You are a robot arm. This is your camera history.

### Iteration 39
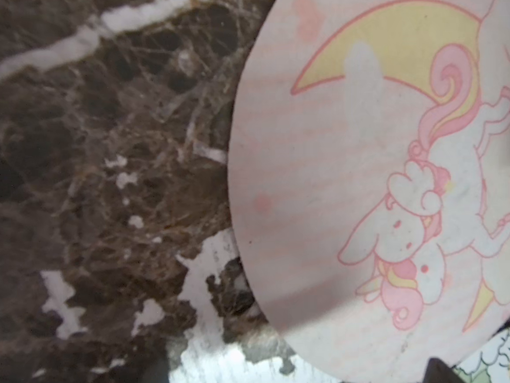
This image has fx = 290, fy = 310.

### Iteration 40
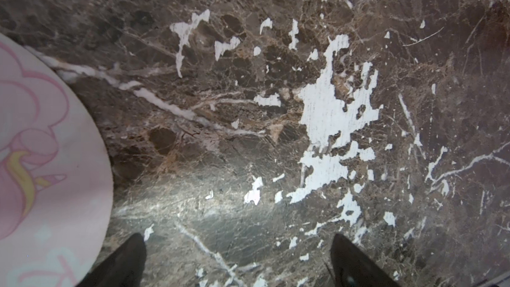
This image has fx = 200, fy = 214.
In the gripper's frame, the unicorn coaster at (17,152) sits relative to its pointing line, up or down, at 3.1 centimeters up.
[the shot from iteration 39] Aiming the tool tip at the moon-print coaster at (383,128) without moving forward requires 3.4 centimeters right and 6.3 centimeters up.
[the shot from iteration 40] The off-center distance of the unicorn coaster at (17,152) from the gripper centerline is 11.5 centimeters left.
